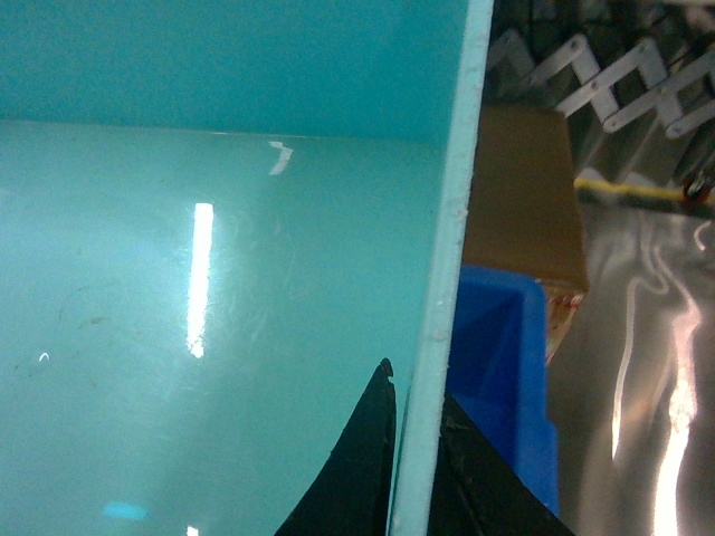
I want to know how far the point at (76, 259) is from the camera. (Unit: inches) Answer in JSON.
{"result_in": 7.2}
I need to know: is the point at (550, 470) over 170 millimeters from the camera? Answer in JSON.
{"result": true}
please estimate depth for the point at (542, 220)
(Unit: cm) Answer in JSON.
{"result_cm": 64.9}
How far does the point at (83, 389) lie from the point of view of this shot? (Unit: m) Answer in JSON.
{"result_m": 0.166}
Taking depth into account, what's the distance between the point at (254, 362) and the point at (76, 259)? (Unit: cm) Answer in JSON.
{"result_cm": 9.2}
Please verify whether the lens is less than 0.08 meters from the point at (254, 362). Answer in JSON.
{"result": false}
